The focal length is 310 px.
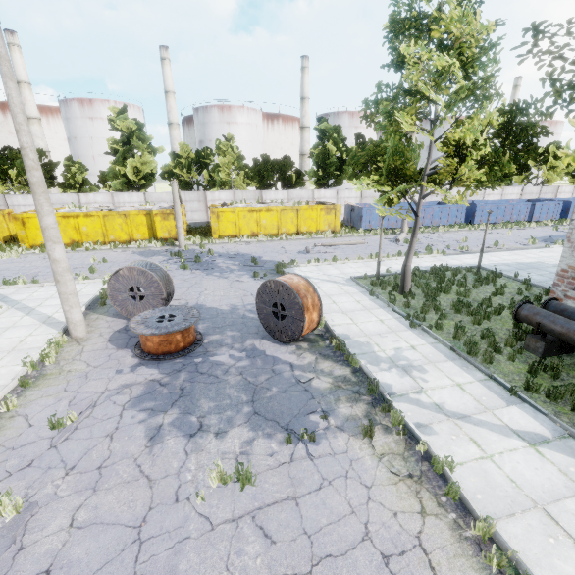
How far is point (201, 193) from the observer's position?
3268cm

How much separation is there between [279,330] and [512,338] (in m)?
7.51

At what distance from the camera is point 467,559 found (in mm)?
4150

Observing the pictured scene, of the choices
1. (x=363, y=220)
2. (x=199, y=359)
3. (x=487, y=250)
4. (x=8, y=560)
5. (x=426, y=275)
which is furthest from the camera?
(x=363, y=220)

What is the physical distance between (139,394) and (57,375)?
274 centimetres

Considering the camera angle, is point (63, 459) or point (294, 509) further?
point (63, 459)

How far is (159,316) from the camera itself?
1002 cm

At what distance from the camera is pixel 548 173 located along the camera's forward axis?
44.8 metres

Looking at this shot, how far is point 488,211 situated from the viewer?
15.6 metres

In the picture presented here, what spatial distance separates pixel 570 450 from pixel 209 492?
6.75 meters

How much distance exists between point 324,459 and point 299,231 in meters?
24.5

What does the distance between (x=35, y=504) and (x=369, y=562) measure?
523 centimetres

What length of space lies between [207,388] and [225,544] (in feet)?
12.5

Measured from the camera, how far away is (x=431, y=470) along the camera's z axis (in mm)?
5475

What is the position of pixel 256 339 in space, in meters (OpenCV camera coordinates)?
(-1.00, 1.70, 10.29)

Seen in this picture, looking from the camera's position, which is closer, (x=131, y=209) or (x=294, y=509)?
(x=294, y=509)

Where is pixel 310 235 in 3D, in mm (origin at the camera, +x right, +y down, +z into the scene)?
(2133, -4739, 28545)

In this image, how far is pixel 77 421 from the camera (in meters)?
6.84

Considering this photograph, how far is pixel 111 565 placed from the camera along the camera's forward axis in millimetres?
4269

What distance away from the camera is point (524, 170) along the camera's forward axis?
46642 millimetres

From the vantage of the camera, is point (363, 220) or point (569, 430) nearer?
point (569, 430)

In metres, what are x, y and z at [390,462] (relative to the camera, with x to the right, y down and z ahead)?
(1.89, 3.22, 5.64)

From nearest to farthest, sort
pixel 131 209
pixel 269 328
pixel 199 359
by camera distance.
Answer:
1. pixel 199 359
2. pixel 269 328
3. pixel 131 209
